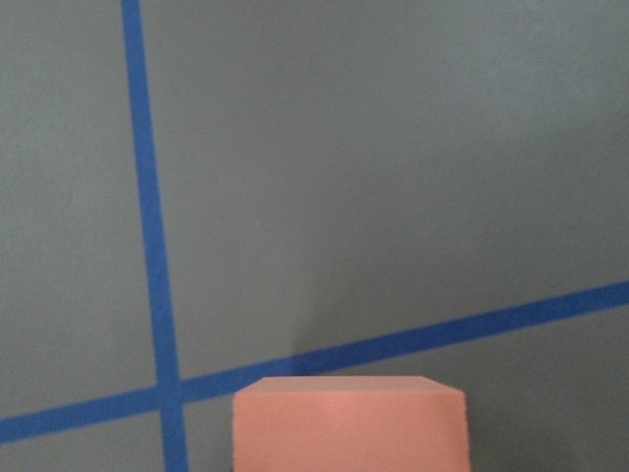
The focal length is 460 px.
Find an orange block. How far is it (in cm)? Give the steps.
Location: (296, 423)
Endpoints: (233, 424), (466, 424)
Size in the image = 466 - 233 = 233 px
Physical size ≈ 6.3 cm
Distance from the camera = focal length * physical size / size in the image = 460 * 6.3 / 233 = 12.4 cm
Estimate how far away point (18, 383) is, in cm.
20.4
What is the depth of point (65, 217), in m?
0.222
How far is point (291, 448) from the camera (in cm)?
12.2
